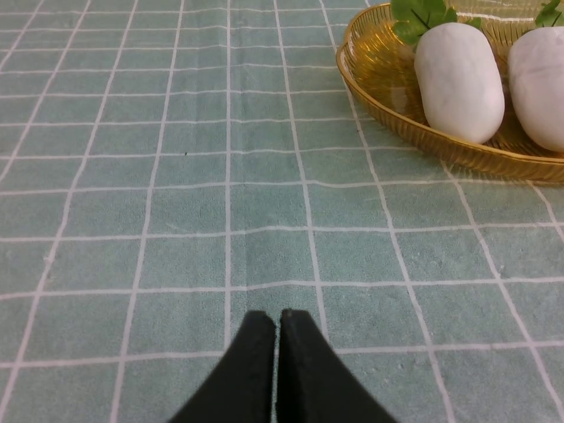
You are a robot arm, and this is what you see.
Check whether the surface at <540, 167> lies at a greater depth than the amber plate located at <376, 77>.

no

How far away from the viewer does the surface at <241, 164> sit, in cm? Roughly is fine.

It's about 35 cm away.

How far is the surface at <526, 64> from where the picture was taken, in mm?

Its depth is about 373 mm.

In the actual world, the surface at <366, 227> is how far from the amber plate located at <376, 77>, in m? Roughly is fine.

My estimate is 0.17 m.

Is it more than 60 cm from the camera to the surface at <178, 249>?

no

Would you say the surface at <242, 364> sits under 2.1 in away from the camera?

no

